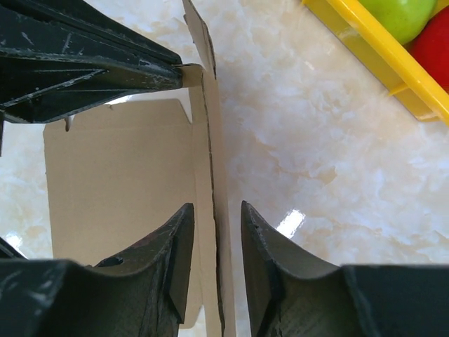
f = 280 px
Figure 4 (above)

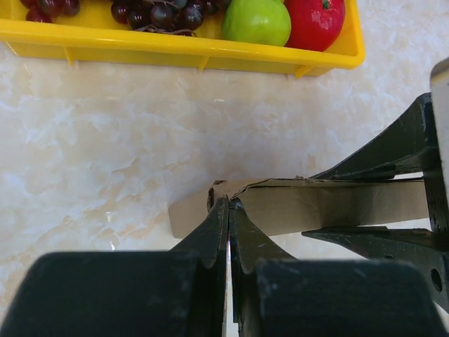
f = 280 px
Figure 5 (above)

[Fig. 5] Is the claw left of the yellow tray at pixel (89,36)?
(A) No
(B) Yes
A
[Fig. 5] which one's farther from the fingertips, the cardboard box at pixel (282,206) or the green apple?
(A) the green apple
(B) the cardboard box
A
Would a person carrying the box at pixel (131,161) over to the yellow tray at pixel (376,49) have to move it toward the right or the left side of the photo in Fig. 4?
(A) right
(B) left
A
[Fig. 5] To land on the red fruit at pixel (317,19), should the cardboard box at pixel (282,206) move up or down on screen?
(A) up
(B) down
A
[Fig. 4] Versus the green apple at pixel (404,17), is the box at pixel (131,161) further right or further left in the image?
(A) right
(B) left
B
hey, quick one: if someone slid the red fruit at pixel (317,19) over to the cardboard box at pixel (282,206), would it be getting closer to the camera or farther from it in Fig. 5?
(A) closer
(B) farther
A
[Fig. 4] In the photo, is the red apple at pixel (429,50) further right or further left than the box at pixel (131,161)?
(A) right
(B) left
A
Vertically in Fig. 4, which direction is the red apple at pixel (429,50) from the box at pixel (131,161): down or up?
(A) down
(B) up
B
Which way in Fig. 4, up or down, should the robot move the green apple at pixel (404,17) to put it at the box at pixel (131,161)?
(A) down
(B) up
A
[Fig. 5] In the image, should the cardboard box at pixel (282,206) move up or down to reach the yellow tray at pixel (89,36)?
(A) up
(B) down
A
